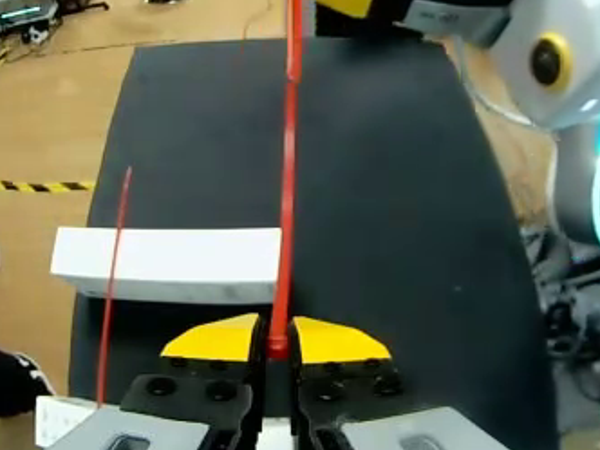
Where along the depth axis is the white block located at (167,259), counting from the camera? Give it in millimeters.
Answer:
408
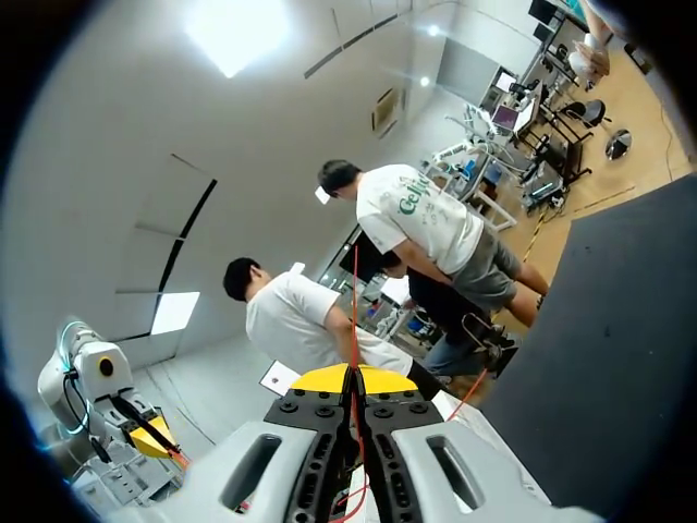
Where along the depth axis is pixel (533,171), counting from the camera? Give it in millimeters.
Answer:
1666
